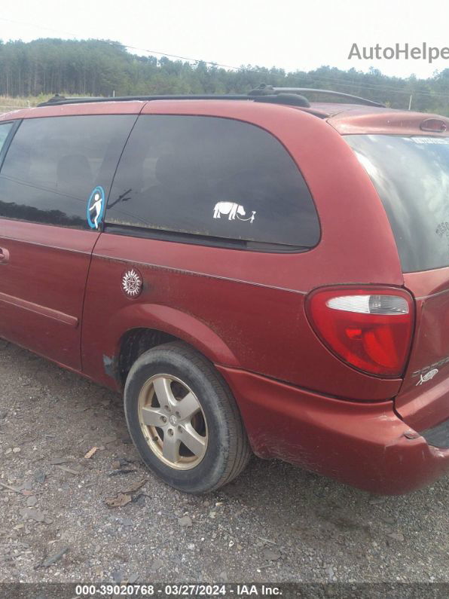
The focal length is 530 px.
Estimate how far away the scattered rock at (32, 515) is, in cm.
249.6
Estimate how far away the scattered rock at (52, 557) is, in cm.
224.6
